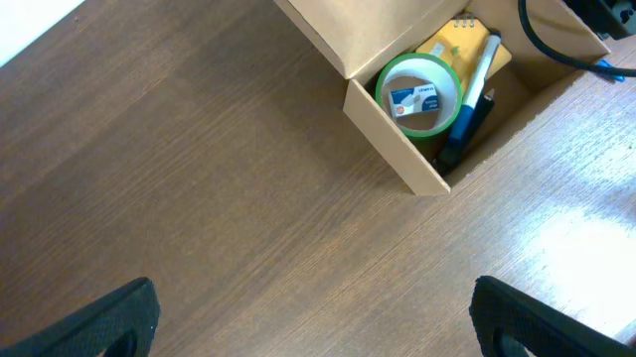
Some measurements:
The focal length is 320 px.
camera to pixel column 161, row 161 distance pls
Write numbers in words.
fifteen inches

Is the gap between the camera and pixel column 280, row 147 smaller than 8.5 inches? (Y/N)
N

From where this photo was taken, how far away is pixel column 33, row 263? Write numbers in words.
fifteen inches

